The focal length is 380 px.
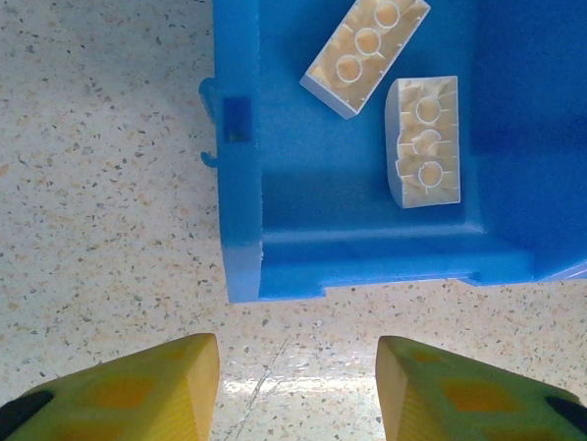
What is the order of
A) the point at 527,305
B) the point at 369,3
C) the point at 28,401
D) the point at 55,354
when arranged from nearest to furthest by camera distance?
the point at 28,401 < the point at 369,3 < the point at 55,354 < the point at 527,305

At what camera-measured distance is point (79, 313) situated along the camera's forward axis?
19.9cm

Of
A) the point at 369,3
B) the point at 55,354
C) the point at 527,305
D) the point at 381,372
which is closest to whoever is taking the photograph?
the point at 381,372

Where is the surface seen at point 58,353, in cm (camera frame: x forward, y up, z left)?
(20.0, -7.0, 12.4)

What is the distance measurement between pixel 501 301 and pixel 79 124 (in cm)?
26.2

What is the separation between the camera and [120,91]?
0.19 m

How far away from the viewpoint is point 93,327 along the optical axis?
202 mm

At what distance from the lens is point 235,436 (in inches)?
8.75

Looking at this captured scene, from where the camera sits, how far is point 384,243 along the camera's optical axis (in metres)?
0.19

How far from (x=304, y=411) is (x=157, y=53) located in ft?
0.70

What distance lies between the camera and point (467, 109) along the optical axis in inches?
8.48

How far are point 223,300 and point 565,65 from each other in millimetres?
194

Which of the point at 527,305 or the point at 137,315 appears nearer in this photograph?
the point at 137,315

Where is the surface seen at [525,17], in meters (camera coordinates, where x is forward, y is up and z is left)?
(0.176, 0.095, -0.109)

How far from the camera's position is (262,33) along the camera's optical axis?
0.635 feet

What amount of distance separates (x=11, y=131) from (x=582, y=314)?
1.153 feet

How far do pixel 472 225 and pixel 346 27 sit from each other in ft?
0.42

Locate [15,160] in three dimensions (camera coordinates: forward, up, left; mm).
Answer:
(185, 30, 137)

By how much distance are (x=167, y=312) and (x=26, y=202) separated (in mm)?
90

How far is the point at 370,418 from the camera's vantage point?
0.23m

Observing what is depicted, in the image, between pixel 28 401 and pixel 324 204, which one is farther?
pixel 324 204

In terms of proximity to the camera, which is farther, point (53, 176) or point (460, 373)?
point (53, 176)

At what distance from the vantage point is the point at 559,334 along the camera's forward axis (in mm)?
250
